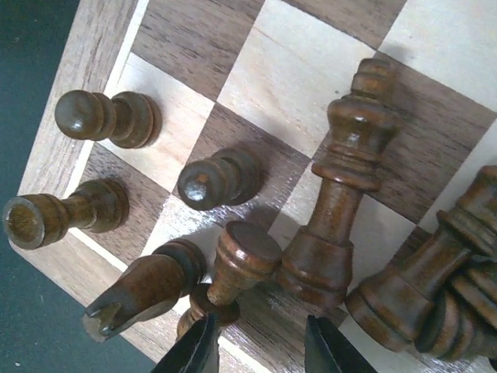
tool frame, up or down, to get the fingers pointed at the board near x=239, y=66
Up.
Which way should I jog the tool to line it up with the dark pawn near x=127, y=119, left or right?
Left.
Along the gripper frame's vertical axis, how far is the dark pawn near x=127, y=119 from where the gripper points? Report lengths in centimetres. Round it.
Up: 5 cm.
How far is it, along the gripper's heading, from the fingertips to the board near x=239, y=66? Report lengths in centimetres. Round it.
3 cm.
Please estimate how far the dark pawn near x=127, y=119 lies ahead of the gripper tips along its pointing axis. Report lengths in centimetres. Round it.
2 cm.
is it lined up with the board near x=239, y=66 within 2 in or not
No.
